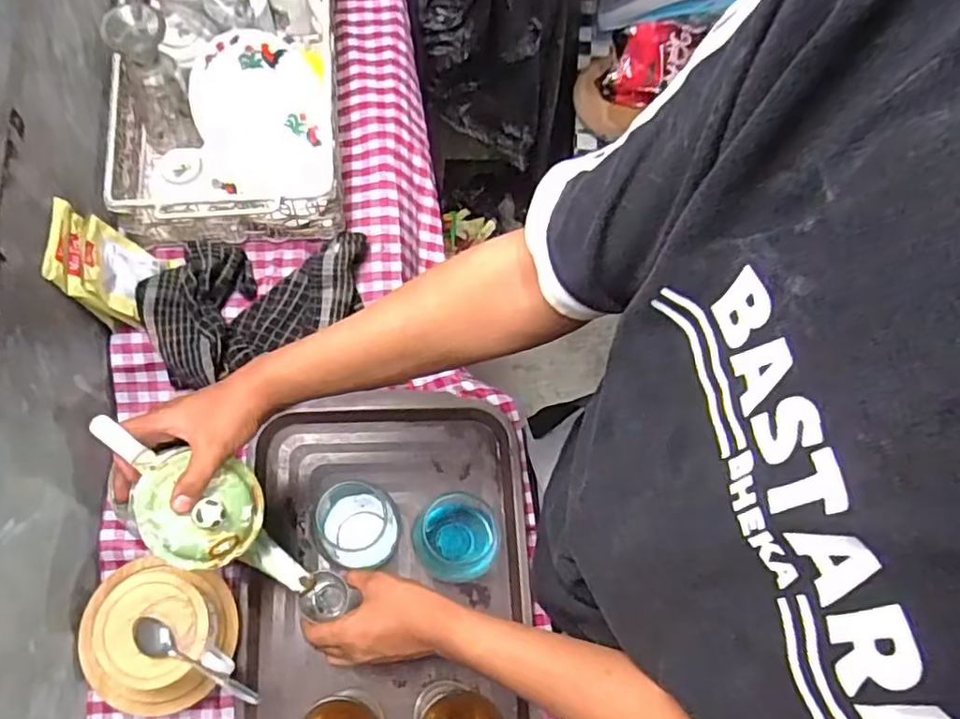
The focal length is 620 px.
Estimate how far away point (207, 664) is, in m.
0.543
